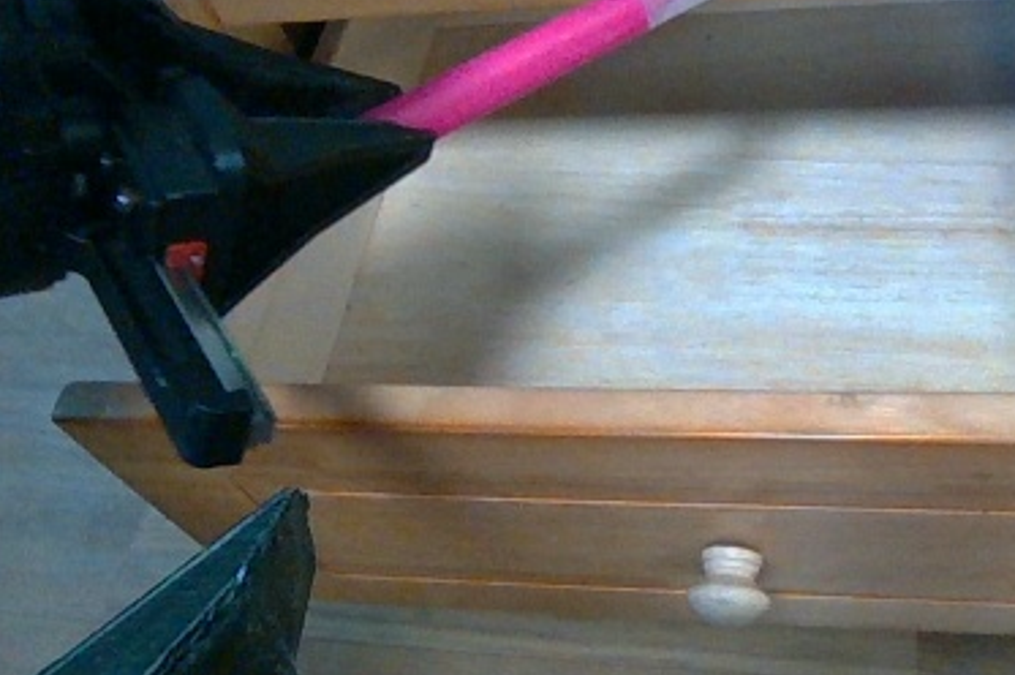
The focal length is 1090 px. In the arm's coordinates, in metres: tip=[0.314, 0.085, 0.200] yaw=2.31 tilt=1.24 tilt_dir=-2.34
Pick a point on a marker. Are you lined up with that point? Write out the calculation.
Marker: pixel (548, 50)
Spot straight below the gripper: below the image
Gap right in the image ≈ -0.054 m
Gap up in the image ≈ 0.202 m
Image right, in the arm's axes = (cos(yaw), sin(yaw)) = (cos(2.31), sin(2.31)) = (-0.674, 0.739)
Image up, in the arm's axes = (-sin(yaw), cos(yaw)) = (-0.739, -0.674)
Move = gap right × image right + gap up × image up = -0.054 × (-0.674, 0.739) + 0.202 × (-0.739, -0.674) = (-0.113, -0.176) m
New position = tip + move = (0.314, 0.085) + (-0.113, -0.176) = (0.201, -0.091) m
Length of the move = √((-0.113)² + (-0.176)²) = 0.209 m
Lined up (within 0.02 m)? 0.209 ≥ 0.02, so no
